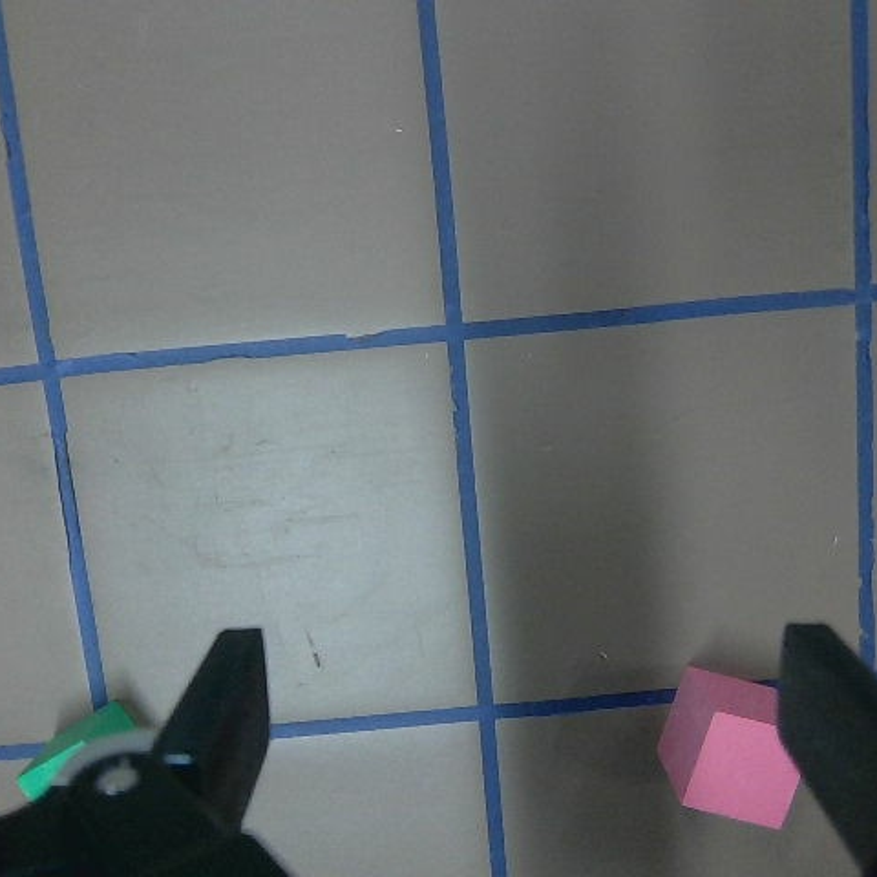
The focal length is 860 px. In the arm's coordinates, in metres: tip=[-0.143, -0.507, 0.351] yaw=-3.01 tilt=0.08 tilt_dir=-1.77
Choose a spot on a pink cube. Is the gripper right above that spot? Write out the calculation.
Pink cube: pixel (724, 757)
Going straight down, the gripper lands at: (478, 423)
Gap right in the picture ~ 0.136 m
Gap up in the picture ~ -0.187 m
Picture right, in the arm's axes = (cos(yaw), sin(yaw)) = (cos(-3.01), sin(-3.01)) = (-0.991, -0.131)
Picture up, in the arm's axes = (-sin(yaw), cos(yaw)) = (0.131, -0.991)
Move = gap right * picture right + gap up * picture up = 0.136 * (-0.991, -0.131) + (-0.187) * (0.131, -0.991) = (-0.159, 0.168) m
New position = tip + move = (-0.143, -0.507) + (-0.159, 0.168) = (-0.302, -0.339) m
Length of the move = sqrt((-0.159)**2 + 0.168**2) = 0.231 m
Lined up (within 0.02 m)? 0.231 >= 0.02, so no
